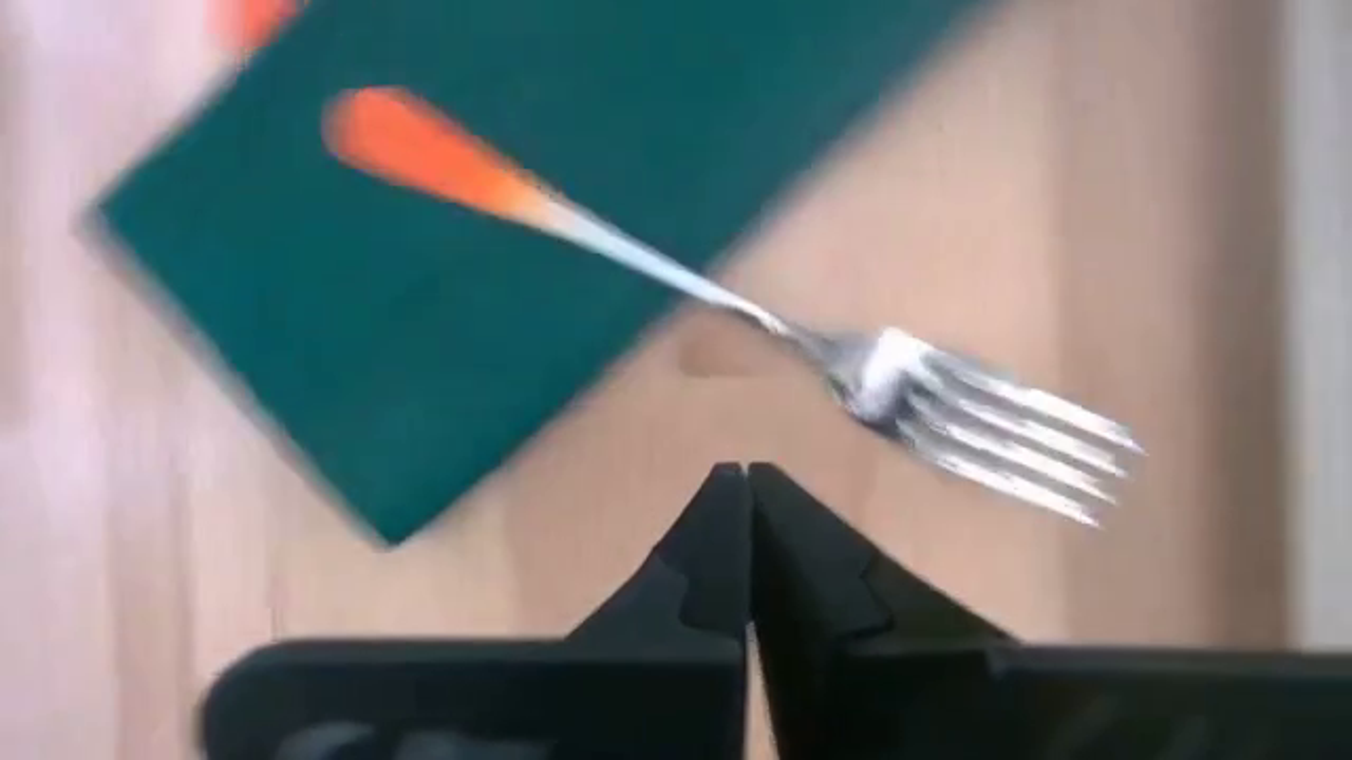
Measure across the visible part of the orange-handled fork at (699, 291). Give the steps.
Real span ≈ 20.2 cm
Opposite edges: (326, 118), (1115, 485)
Span in the image = √((1115 − 326)² + (485 − 118)²) = 870 px
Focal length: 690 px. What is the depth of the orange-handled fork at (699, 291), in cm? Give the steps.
Distance = focal length × real span ÷ span in the image = 690 × 20.2 ÷ 870 = 16.0 cm
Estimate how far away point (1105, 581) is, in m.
0.148
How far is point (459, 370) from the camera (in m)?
0.165
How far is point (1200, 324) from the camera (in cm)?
14.7
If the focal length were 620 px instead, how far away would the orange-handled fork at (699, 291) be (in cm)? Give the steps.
Distance = focal length × real span ÷ span in the image = 620 × 20.2 ÷ 870 = 14.4 cm
